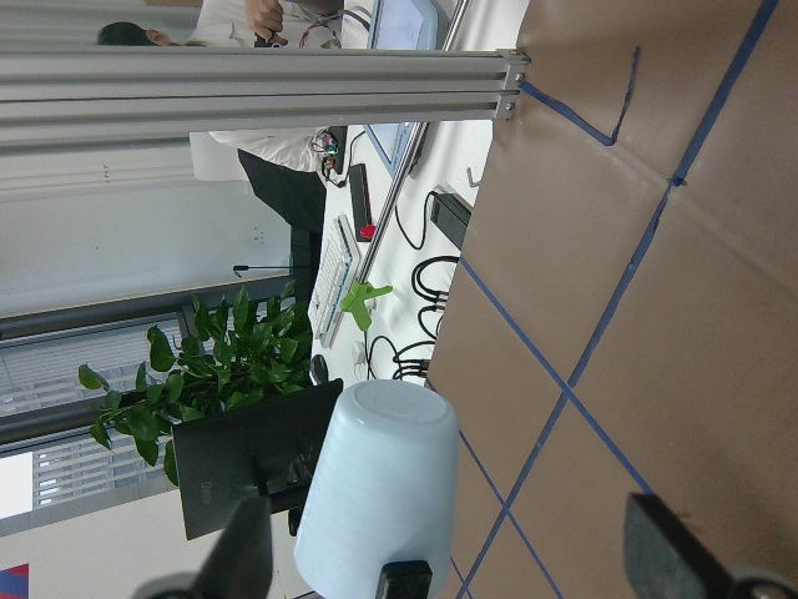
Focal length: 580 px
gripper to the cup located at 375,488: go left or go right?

Left.

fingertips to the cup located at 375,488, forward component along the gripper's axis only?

9.4 cm.

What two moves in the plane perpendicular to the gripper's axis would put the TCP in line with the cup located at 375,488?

Left by 2.4 cm, then down by 3.7 cm.

